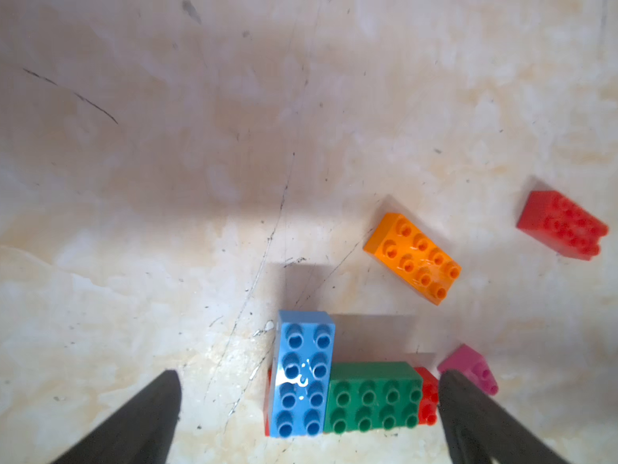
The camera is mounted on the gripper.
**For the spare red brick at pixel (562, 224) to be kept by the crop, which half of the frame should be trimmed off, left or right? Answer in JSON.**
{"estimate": "left"}

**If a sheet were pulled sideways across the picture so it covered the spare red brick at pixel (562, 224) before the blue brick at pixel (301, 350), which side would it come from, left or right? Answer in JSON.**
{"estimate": "right"}

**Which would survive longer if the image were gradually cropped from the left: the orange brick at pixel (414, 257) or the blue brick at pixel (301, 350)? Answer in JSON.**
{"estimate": "the orange brick"}

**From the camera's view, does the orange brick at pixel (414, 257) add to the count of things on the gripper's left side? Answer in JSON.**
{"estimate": "no"}

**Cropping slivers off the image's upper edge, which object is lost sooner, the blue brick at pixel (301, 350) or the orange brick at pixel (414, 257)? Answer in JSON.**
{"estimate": "the orange brick"}

